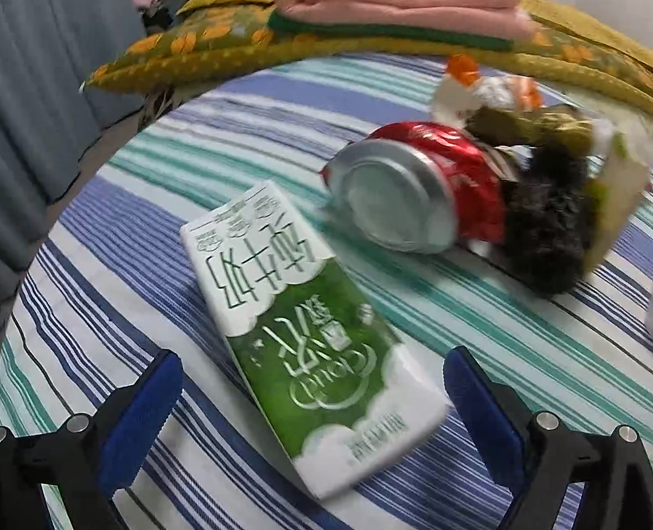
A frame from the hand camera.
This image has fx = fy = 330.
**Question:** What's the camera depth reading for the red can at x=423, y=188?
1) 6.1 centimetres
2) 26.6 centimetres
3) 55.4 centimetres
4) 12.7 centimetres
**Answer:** 4

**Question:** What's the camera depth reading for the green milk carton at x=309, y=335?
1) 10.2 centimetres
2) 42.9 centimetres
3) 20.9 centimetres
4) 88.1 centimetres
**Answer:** 1

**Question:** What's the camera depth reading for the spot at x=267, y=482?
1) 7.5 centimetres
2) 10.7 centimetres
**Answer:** 2

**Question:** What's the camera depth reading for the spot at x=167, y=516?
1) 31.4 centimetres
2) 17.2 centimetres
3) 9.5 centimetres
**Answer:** 3

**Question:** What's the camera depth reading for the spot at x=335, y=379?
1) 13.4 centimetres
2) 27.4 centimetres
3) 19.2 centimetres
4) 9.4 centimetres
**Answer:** 4

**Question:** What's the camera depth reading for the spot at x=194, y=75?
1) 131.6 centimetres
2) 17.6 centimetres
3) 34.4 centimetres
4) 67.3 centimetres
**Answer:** 3

